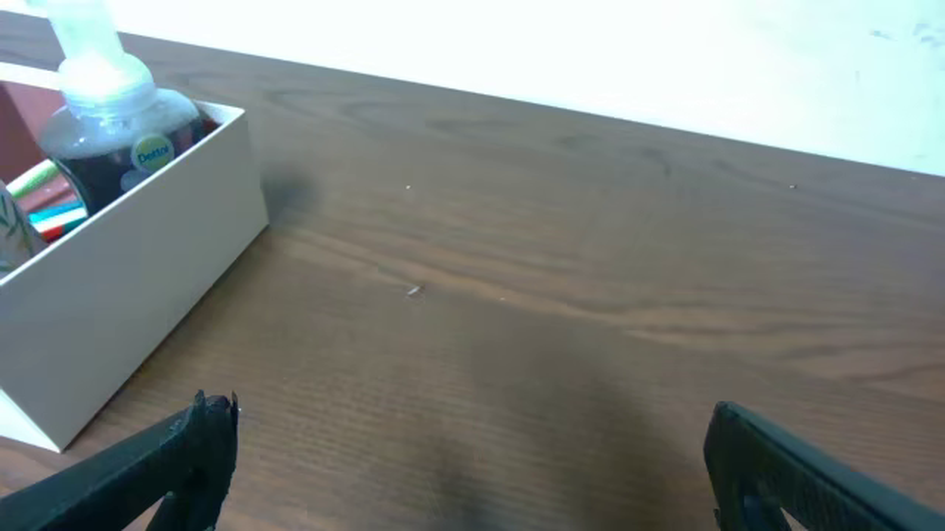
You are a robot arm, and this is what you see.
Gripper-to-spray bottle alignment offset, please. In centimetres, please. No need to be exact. Left by 18 cm; up by 3 cm
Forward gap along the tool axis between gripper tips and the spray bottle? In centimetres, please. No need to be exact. 18 cm
